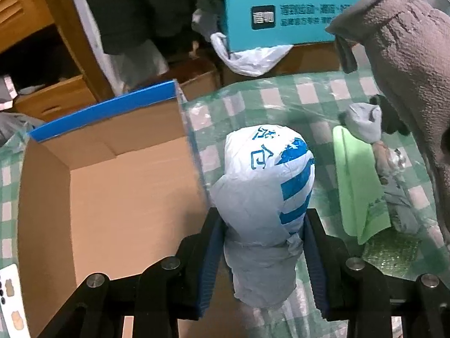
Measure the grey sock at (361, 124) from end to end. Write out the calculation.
Physical size ≈ 5.5 cm
Endpoints: (361, 102), (361, 140)
Size in the image = 140 - 102 = 38 px
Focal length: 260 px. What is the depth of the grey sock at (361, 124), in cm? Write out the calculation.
Depth = focal length × physical size / size in the image = 260 × 5.5 / 38 = 37.6 cm
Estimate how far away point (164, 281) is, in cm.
6.8
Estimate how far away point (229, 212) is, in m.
0.105
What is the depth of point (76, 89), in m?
0.649
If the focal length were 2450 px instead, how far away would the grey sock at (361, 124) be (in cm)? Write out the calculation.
Depth = focal length × physical size / size in the image = 2450 × 5.5 / 38 = 354.6 cm
